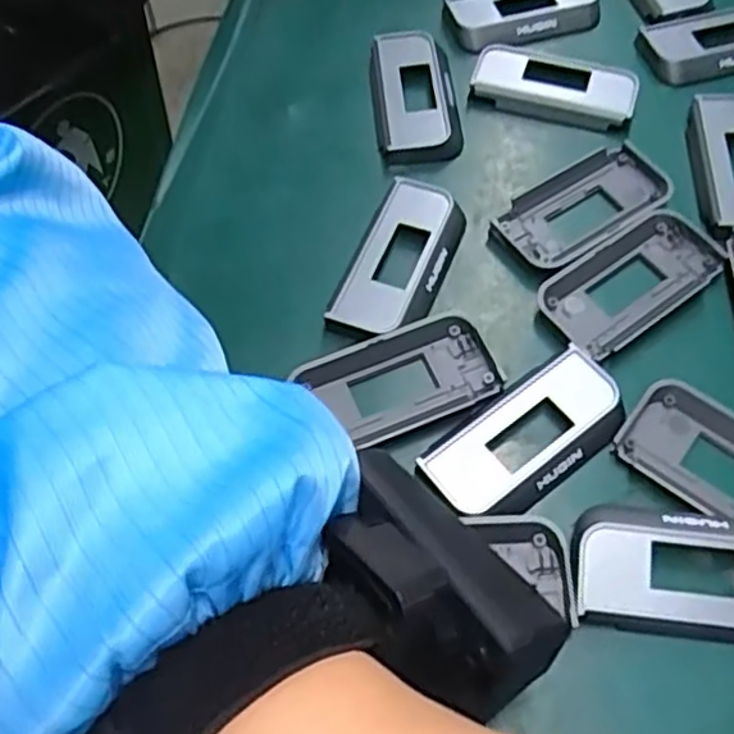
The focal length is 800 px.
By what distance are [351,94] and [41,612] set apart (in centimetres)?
27.5

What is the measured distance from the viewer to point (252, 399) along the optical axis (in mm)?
199

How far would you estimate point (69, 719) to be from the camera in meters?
0.145

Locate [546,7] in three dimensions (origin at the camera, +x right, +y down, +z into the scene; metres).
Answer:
(0.087, -0.175, 0.373)

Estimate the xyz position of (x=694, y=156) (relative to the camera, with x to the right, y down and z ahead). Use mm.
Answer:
(143, -91, 336)

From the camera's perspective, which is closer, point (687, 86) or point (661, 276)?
point (661, 276)

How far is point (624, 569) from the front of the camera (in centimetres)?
24.9

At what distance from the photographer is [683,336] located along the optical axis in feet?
0.984

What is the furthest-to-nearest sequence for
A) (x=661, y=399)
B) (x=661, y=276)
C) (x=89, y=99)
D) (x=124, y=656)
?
(x=89, y=99) > (x=661, y=276) > (x=661, y=399) > (x=124, y=656)

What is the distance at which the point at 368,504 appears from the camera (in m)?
0.207

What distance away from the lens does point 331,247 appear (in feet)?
1.108

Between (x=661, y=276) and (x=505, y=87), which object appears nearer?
(x=661, y=276)

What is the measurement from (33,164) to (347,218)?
12.4 cm

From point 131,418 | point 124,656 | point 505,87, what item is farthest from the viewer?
point 505,87

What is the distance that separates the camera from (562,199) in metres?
0.328

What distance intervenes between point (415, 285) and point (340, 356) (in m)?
0.042

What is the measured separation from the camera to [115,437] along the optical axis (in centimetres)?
18.1

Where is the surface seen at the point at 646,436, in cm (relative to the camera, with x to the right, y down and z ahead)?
(9.9, 2.4, 28.0)

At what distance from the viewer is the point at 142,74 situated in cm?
81.5

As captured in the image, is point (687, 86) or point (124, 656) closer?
point (124, 656)

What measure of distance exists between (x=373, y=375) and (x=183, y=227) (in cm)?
11.5

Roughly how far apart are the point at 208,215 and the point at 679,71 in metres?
0.226

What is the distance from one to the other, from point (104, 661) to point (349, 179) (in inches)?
9.63
